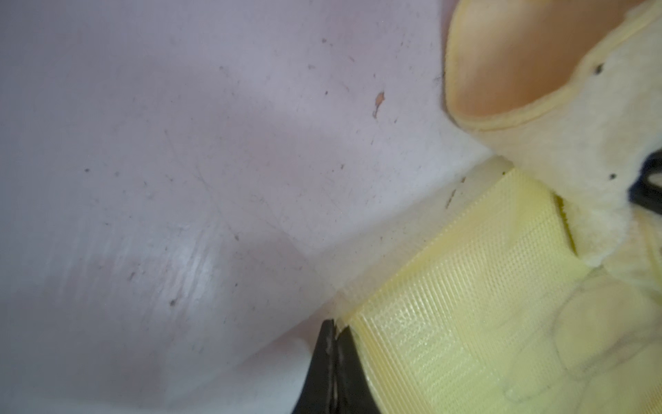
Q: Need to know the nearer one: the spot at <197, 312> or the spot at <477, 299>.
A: the spot at <197, 312>
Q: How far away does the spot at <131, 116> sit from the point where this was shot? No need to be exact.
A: 77 millimeters
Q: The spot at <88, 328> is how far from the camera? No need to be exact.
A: 81 millimeters
